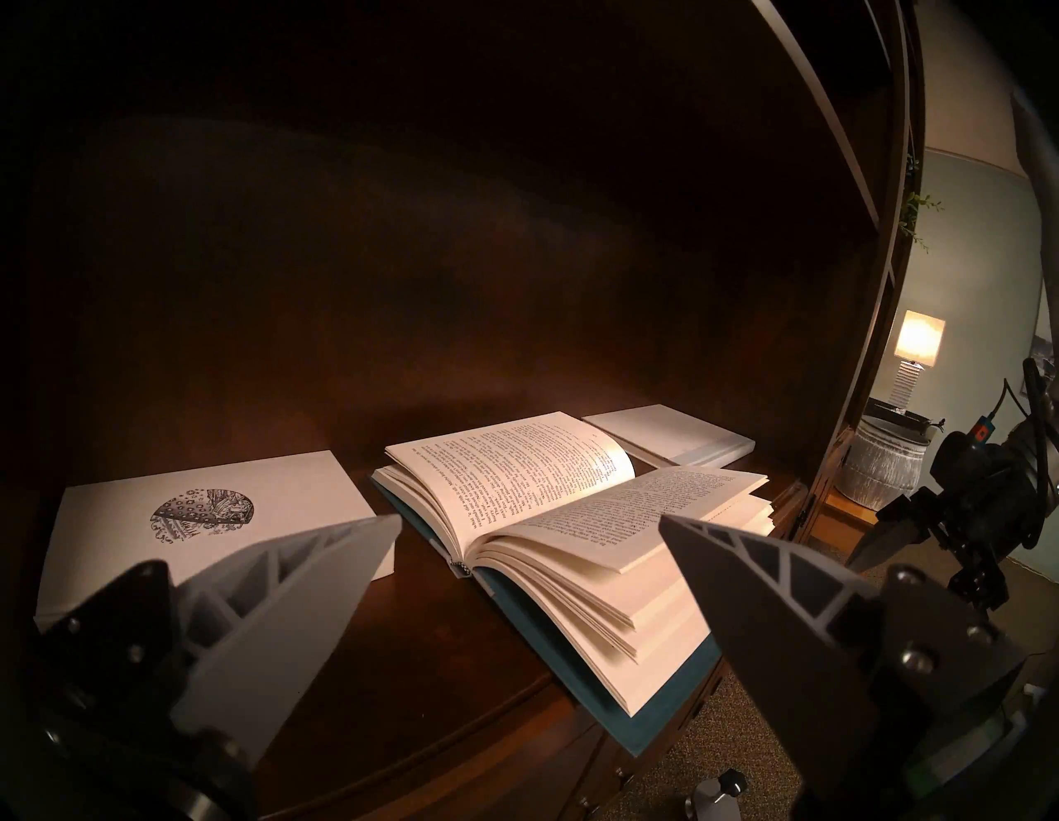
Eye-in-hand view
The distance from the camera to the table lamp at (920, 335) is 196.5cm.
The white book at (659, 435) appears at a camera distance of 60.8cm.
